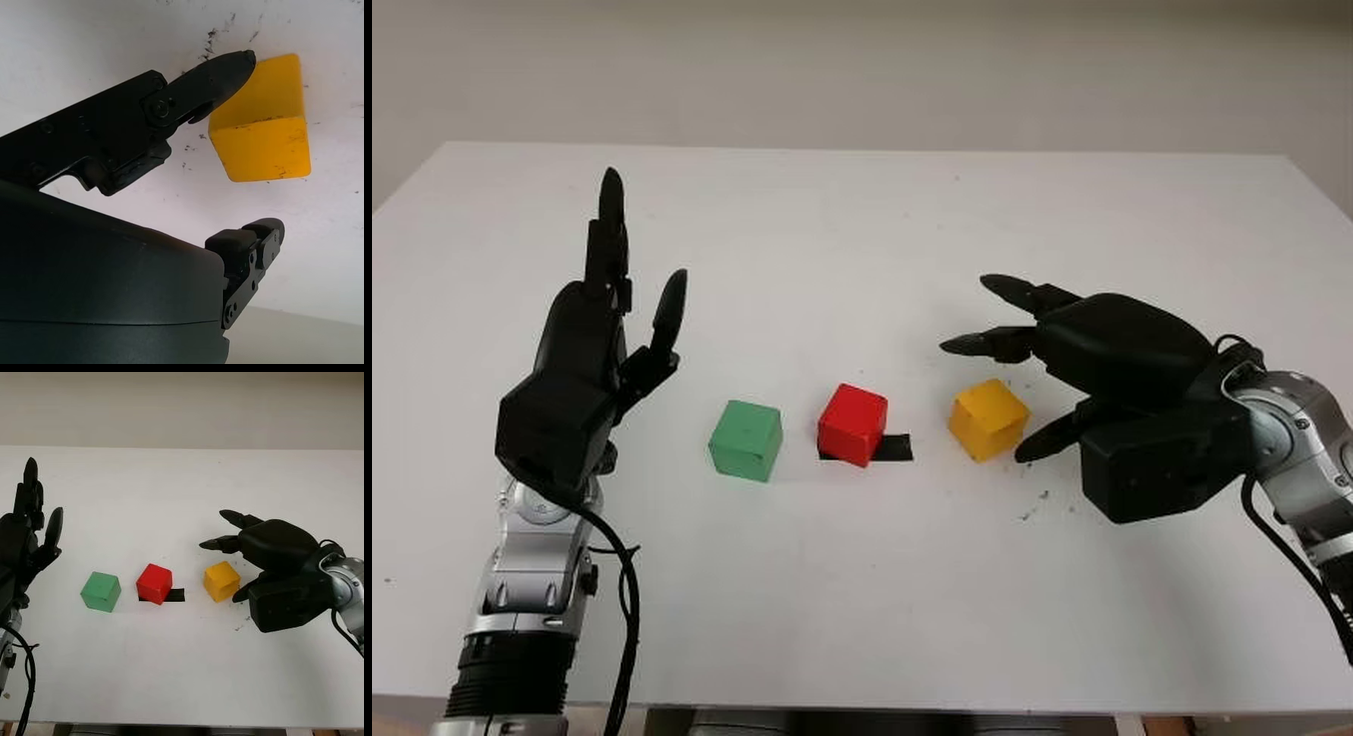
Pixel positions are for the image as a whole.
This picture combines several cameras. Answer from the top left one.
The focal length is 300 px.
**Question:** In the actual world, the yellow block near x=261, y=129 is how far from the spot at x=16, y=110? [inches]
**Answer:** 7.6 inches.

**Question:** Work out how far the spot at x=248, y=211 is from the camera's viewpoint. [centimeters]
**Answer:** 30.2 centimeters.

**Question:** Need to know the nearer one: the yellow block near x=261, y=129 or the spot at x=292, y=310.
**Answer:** The yellow block near x=261, y=129.

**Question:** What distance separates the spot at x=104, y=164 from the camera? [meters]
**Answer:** 0.083 meters.

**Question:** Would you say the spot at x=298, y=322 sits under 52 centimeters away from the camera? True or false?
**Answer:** False.

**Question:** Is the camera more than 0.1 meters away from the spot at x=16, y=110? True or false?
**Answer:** True.

